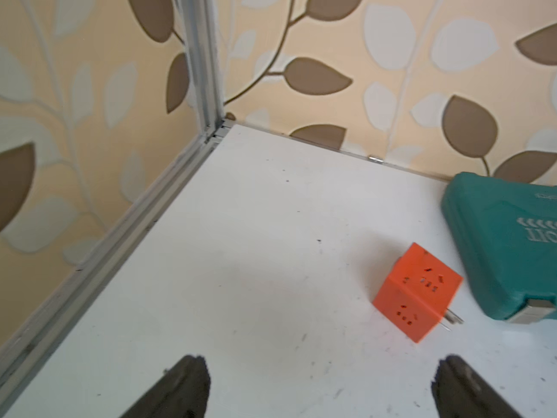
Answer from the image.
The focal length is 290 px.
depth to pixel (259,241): 36.0 cm
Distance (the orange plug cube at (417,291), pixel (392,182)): 23.3 cm
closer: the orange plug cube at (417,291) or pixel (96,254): the orange plug cube at (417,291)
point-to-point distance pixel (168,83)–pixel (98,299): 28.0 cm
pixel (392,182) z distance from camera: 44.8 cm
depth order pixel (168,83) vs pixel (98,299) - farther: pixel (168,83)
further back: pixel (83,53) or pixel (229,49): pixel (229,49)
